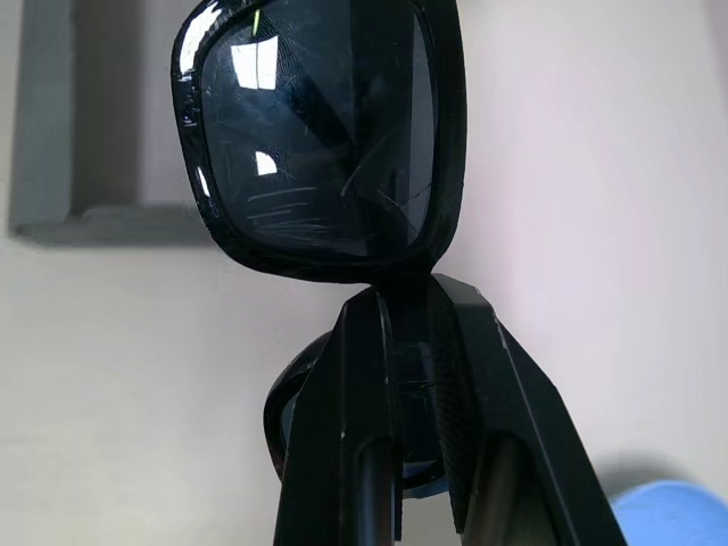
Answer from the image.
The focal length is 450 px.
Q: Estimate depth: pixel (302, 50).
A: 87 millimetres
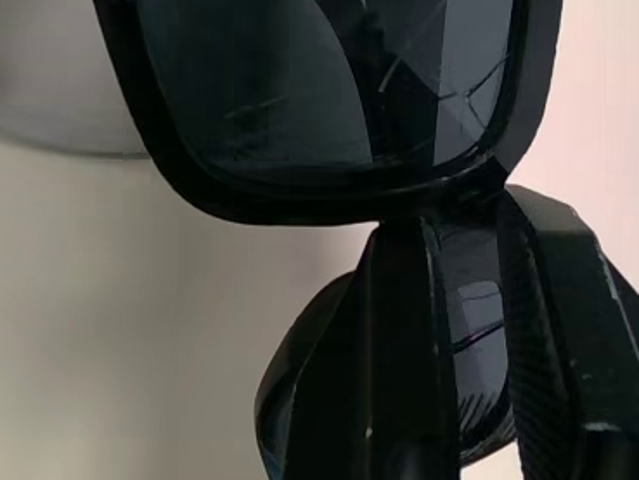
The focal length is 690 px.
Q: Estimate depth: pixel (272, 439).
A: 90 millimetres
